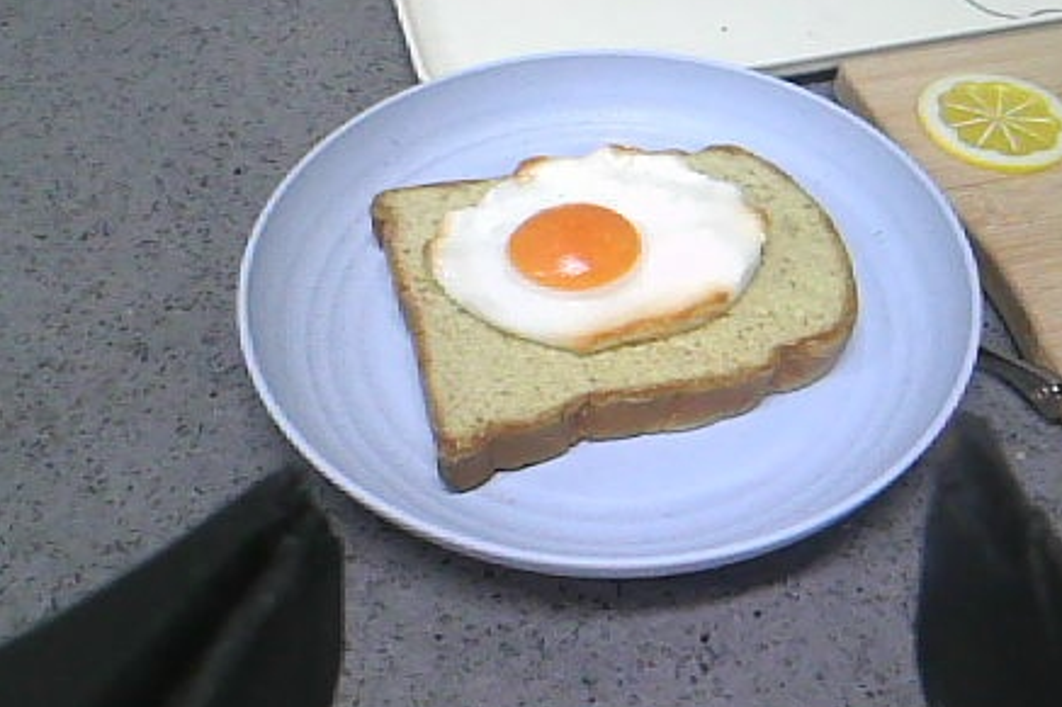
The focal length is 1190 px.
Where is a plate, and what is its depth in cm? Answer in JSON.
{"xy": [652, 506], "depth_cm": 33.1}
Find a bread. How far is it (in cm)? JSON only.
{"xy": [513, 399], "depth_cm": 33.2}
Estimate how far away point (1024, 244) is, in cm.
40.7
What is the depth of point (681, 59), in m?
0.443
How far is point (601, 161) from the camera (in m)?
0.392
